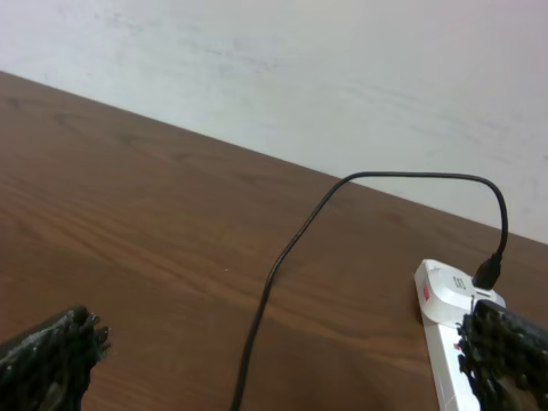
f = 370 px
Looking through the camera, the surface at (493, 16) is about 18.8 inches away.
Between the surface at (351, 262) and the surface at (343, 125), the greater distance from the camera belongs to the surface at (343, 125).
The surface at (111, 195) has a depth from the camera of 16.7 inches.
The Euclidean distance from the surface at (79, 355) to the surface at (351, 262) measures 13.9 inches.
